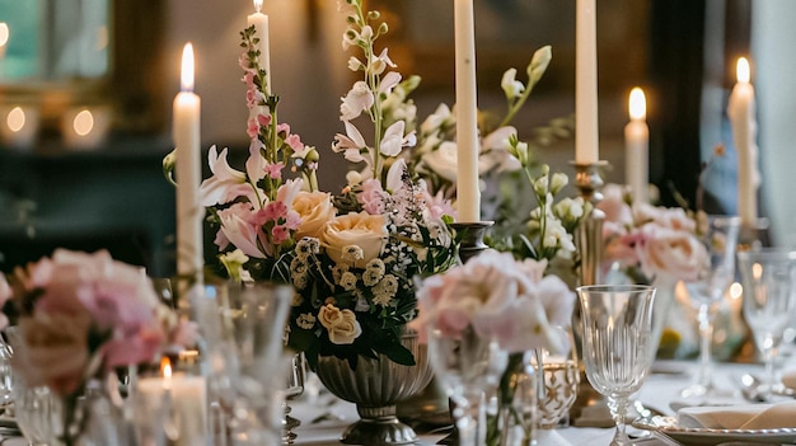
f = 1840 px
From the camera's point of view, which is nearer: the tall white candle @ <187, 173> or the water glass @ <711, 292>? the tall white candle
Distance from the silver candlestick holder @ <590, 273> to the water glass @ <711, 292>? 1.1 ft
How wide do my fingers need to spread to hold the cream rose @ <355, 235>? 0.2 ft
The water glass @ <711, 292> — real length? 0.7 ft
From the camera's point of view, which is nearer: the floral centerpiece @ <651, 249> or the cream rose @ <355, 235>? the cream rose
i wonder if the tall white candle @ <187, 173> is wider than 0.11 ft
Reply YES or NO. NO
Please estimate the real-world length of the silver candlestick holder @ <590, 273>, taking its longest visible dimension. 0.9 ft
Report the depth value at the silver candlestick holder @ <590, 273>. 6.2 ft
